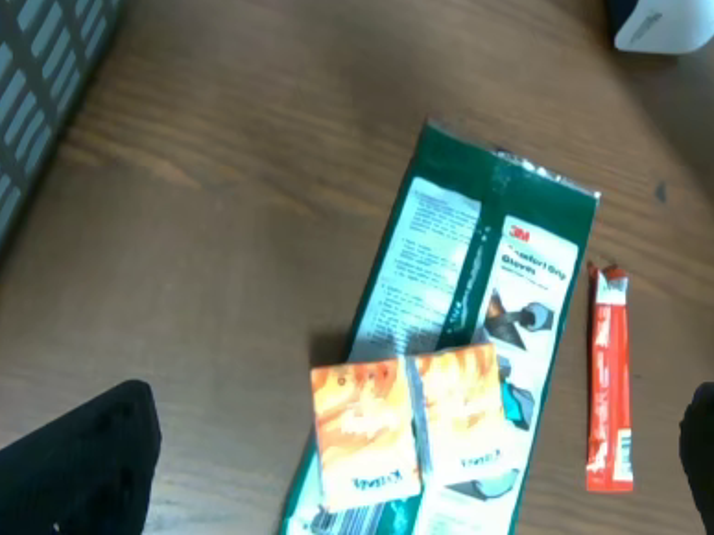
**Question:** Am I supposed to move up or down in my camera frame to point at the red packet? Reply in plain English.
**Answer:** Looks like down.

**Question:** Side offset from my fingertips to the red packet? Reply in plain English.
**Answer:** 129 mm right to line up with the red packet.

